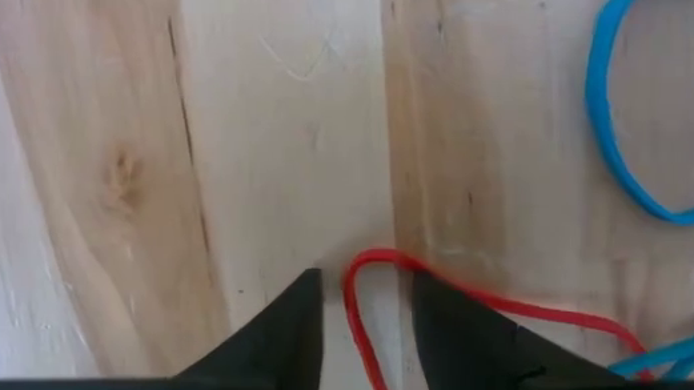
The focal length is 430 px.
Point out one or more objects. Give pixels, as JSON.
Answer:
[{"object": "red band", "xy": [354, 313]}]

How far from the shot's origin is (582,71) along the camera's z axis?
0.10 meters

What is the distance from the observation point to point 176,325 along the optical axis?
0.11m

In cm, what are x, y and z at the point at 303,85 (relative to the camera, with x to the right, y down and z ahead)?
(-1.0, -2.4, 9.5)

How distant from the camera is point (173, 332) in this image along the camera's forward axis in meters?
0.11

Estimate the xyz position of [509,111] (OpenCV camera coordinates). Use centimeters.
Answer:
(3.6, -1.9, 9.8)

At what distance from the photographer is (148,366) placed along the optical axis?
0.356 ft

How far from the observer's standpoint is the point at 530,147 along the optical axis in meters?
0.10

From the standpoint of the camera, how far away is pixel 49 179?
97mm

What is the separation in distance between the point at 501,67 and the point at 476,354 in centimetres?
6.1

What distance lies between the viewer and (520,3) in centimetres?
9.3

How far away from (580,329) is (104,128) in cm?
12.4

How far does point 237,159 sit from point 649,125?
3.67 inches

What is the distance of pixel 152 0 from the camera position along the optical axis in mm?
90

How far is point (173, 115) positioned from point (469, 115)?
2.59 inches
